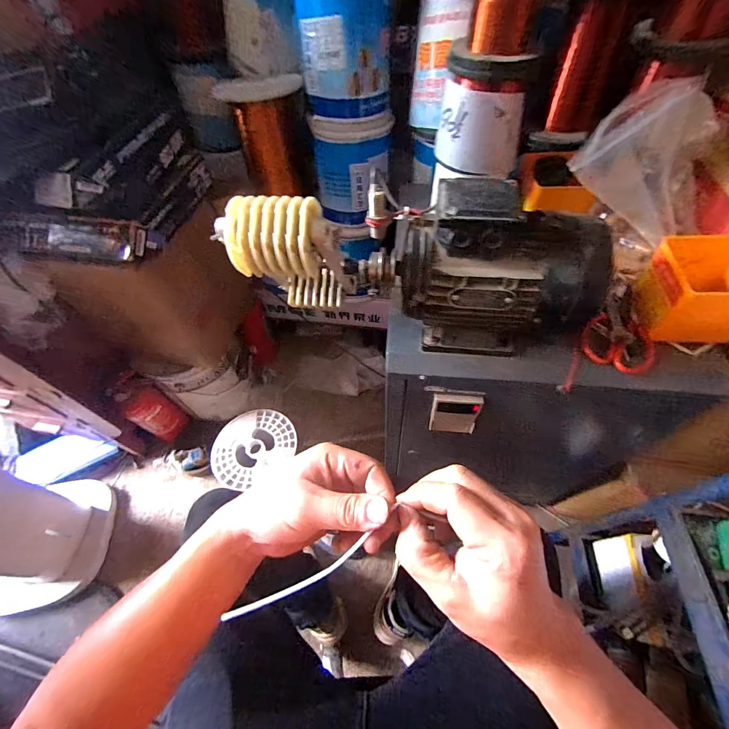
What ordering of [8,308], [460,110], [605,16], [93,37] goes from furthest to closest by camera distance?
[93,37], [8,308], [605,16], [460,110]

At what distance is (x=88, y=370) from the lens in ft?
2.538

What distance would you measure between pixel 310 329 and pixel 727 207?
0.983m

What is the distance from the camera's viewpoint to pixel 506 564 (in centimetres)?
18.6

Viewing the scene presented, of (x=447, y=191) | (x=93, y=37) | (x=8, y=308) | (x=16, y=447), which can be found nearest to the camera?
(x=447, y=191)

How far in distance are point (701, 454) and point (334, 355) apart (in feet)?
3.021

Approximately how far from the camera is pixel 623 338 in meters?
0.450

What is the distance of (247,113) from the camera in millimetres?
717

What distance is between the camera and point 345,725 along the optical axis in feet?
1.164

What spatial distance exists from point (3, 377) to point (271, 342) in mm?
629

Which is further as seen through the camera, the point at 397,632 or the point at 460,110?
the point at 397,632

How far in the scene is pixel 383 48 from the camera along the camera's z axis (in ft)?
1.933

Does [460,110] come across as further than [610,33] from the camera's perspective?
No

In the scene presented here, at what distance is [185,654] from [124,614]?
0.206 feet

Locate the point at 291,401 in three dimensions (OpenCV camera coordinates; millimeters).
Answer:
(-252, 128, 1177)

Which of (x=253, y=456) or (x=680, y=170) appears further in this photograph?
(x=253, y=456)

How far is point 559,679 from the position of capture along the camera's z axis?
195 millimetres

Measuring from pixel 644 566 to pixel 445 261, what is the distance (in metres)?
0.660

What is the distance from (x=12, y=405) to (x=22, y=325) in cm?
27.9

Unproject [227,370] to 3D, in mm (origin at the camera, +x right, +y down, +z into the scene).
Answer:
(-393, 17, 976)

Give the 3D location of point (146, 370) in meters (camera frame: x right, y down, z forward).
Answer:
(-0.546, 0.016, 0.852)

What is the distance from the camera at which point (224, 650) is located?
0.365m

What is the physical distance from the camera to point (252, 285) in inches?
38.96
